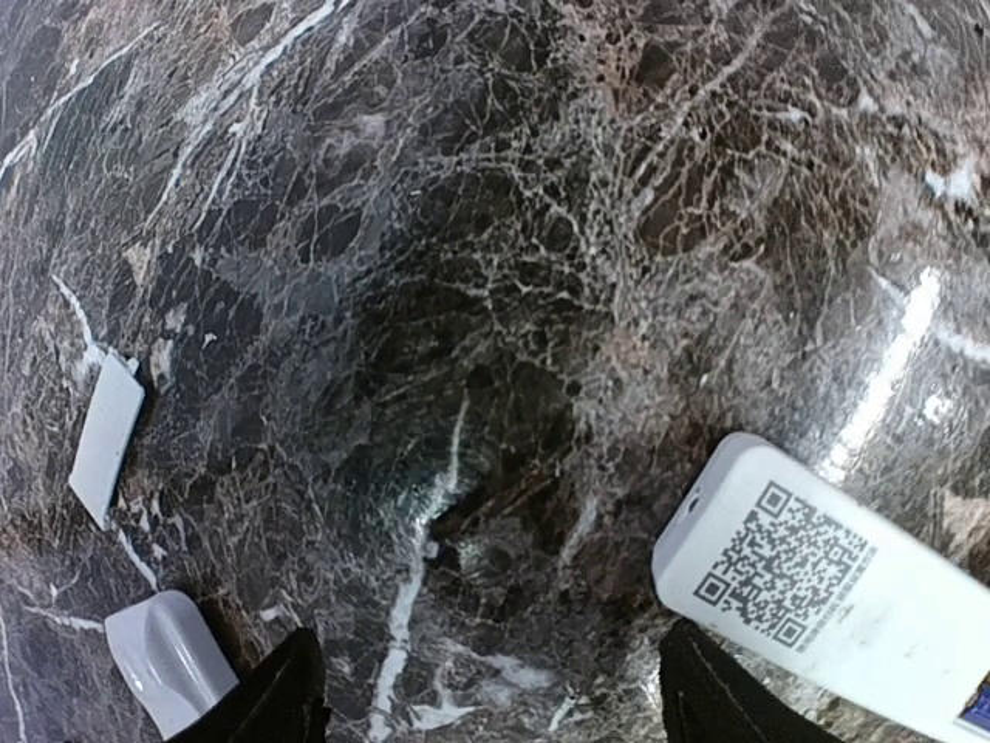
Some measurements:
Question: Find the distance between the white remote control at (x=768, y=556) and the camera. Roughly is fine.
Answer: About 0.08 m

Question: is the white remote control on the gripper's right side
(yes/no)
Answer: Yes

